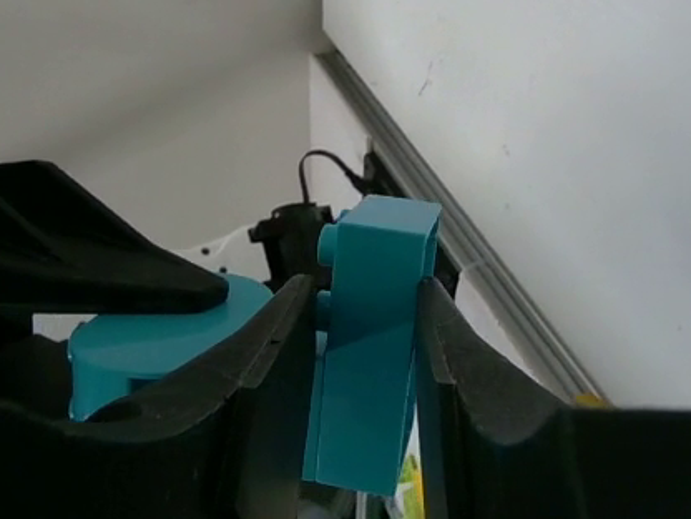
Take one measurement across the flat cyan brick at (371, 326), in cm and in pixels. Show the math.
True size ≈ 6.8 cm
Opposite edges: (355, 489), (384, 196)
Apparent size = √((384 - 355)² + (489 - 196)²) = 294 px
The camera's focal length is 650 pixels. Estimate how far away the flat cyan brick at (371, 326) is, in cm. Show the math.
Depth = focal length · true size / apparent size = 650 · 6.8 / 294 = 15.0 cm
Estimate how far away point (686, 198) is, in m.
0.299
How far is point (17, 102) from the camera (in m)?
0.700
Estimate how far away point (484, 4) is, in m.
0.427
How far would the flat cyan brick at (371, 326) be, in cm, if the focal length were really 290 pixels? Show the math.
Depth = focal length · true size / apparent size = 290 · 6.8 / 294 = 6.7 cm
